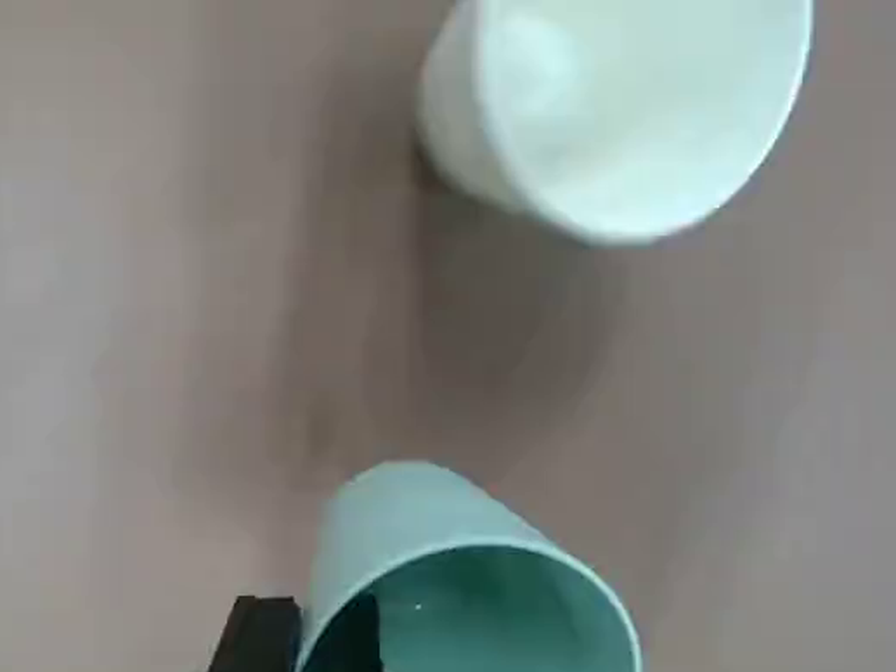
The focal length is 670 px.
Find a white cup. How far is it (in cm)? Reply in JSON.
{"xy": [600, 90], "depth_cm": 21.0}
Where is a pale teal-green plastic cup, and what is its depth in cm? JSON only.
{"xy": [505, 631], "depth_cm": 18.8}
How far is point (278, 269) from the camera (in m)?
0.23
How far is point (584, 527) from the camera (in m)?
0.28
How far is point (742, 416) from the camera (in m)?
0.28
